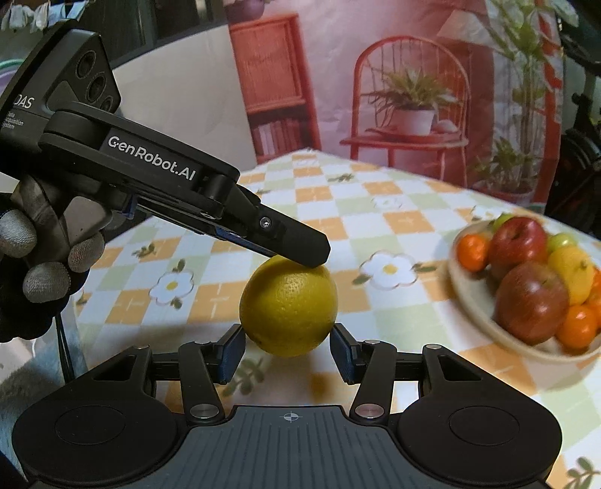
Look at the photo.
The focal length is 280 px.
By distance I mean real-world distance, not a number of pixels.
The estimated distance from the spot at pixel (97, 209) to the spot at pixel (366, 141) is 855 millimetres.
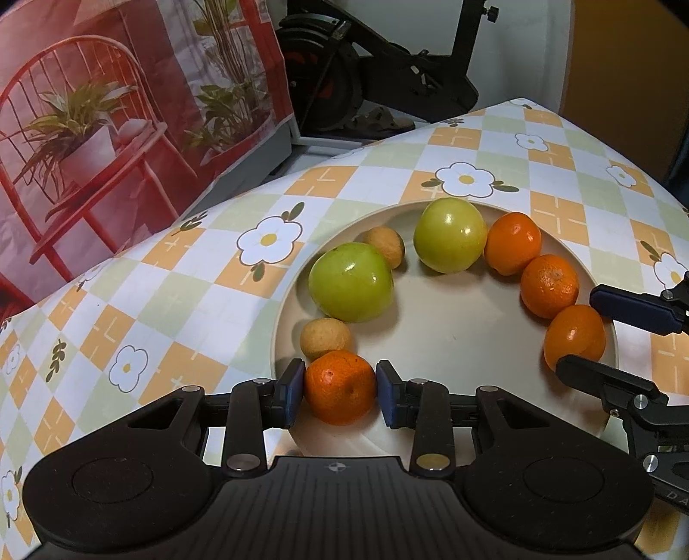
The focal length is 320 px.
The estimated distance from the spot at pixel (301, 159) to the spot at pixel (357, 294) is 1154 millimetres.
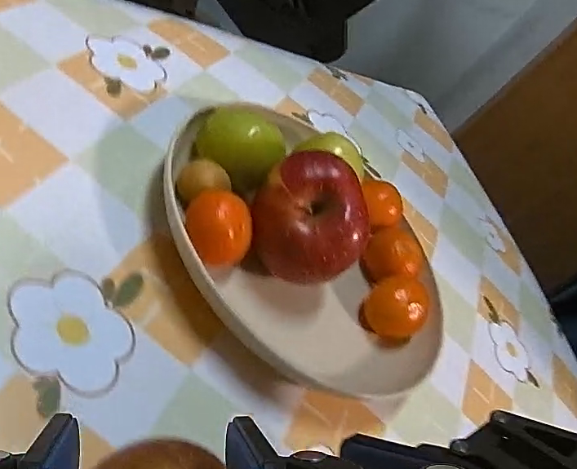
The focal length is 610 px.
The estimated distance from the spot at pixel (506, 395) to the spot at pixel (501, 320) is 78 millimetres.
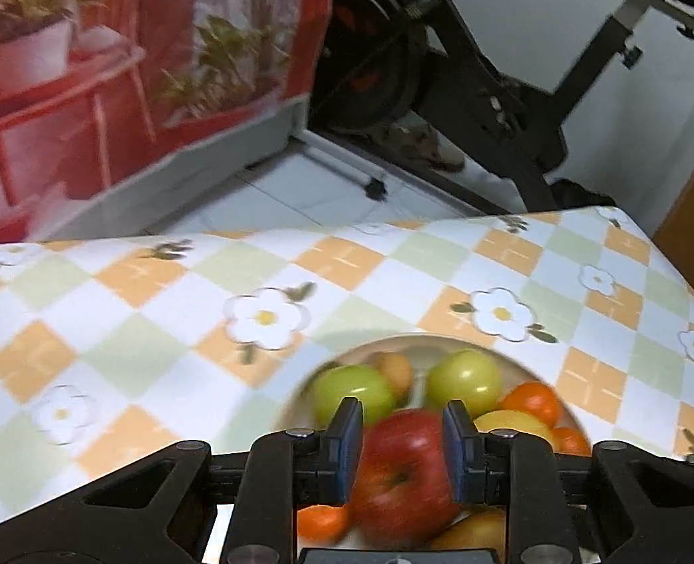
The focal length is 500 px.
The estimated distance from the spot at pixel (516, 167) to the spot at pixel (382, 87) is 393 millimetres.
